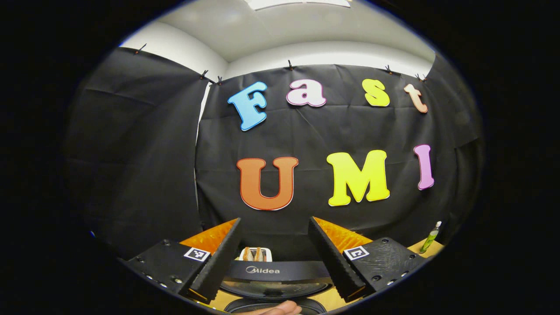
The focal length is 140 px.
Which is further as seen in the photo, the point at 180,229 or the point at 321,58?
the point at 321,58

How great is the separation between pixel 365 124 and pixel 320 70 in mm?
523

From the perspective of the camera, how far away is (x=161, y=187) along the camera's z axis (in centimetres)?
50.4

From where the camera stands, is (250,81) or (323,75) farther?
(250,81)

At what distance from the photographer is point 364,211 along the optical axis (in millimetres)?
553

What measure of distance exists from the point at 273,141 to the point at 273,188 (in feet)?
0.89

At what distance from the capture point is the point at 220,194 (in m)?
0.67

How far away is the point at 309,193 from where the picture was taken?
62.6cm

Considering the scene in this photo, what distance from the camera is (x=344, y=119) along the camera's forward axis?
26.19 inches

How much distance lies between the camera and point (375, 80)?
25.69 inches

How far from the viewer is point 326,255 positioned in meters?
0.08

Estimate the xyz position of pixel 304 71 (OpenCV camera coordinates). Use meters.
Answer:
(0.181, -0.691, 0.771)

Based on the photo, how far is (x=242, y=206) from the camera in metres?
0.65

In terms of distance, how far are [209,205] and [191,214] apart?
5.06 inches

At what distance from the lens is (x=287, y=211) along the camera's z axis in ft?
2.02

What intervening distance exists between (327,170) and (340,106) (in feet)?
1.38

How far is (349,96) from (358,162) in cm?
45.4

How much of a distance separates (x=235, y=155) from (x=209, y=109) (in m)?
0.46

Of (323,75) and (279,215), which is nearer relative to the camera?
(279,215)

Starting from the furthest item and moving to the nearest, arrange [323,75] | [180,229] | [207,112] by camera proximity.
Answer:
1. [207,112]
2. [323,75]
3. [180,229]

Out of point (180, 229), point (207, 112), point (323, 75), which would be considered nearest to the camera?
point (180, 229)

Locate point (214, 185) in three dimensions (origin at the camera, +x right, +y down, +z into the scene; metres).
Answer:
(-0.349, 0.161, 0.689)

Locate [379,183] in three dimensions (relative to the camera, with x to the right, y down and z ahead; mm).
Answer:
(519, 142, 565)
